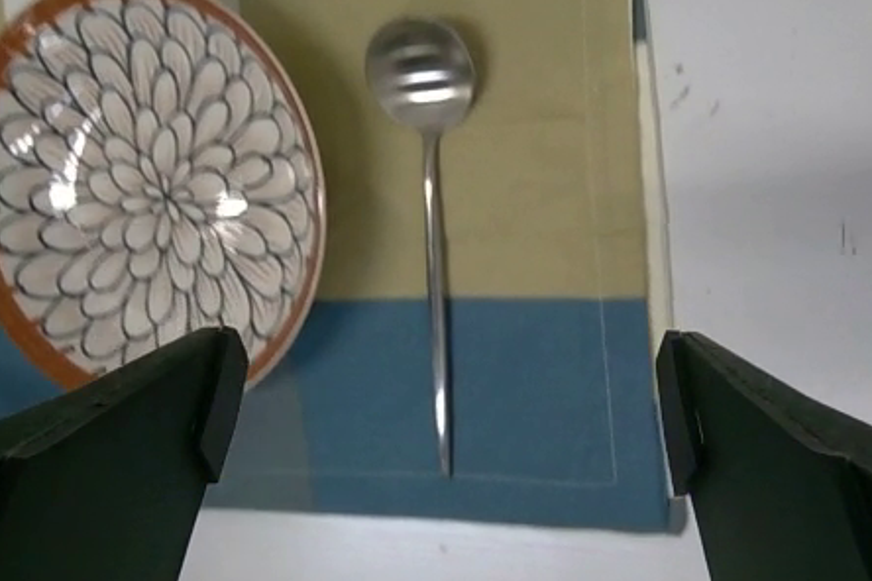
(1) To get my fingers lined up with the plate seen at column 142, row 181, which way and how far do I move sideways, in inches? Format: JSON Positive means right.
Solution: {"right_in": -6.4}
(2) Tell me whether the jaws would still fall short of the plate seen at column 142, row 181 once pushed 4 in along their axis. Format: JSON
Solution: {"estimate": true}
